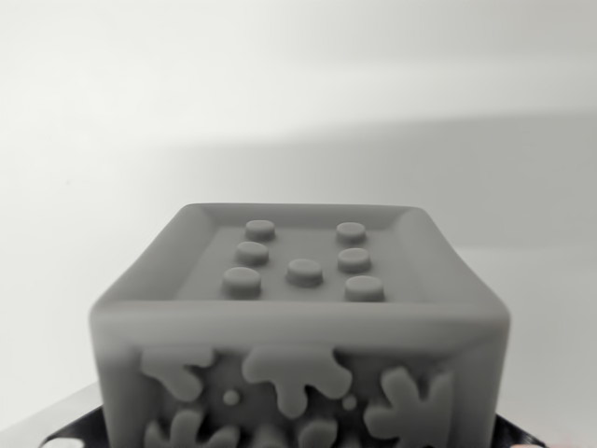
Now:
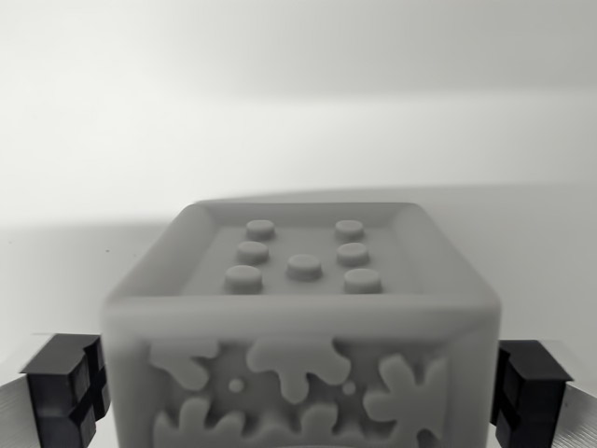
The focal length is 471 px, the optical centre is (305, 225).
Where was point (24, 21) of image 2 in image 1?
[159, 53]
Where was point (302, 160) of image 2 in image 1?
[301, 126]
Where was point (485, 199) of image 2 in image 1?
[398, 147]
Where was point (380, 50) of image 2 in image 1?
[340, 68]
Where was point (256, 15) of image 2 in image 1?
[277, 51]
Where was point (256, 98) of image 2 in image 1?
[276, 93]
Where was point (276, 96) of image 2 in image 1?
[287, 92]
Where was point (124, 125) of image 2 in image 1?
[207, 107]
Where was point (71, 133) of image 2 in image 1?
[179, 111]
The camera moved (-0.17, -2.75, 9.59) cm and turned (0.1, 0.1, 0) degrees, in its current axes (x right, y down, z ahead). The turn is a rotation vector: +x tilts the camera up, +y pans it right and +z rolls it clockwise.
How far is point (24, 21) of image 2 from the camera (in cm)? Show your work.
Match in image 1: (159, 53)
Lens distortion: small
Without the rotation = (159, 53) rotated by (-0.1, -0.1, 0) degrees = (158, 54)
Shift in x = 158 - 24 = 134 px
Pixels from centre = 158 - 305 = -147 px
Depth = (focal length * move right - pixels from centre * move ahead) / shift = (471 * (-0.17) - (-147) * 9.59) / 134 = (-80.07 - (-1409.73)) / 134 = 1329.66 / 134 = 9.9 cm
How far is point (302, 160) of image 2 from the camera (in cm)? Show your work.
Match in image 1: (301, 126)
Lens distortion: small
Without the rotation = (301, 126) rotated by (-0.1, -0.1, 0) degrees = (300, 127)
Shift in y = 127 - 160 = -33 px
Pixels from centre = 127 - 225 = -98 px
Depth = (focal length * move down - pixels from centre * move ahead) / shift = (471 * (-2.75) - (-98) * 9.59) / (-33) = (-1295.25 - (-939.82)) / (-33) = -355.43 / (-33) = 10.8 cm
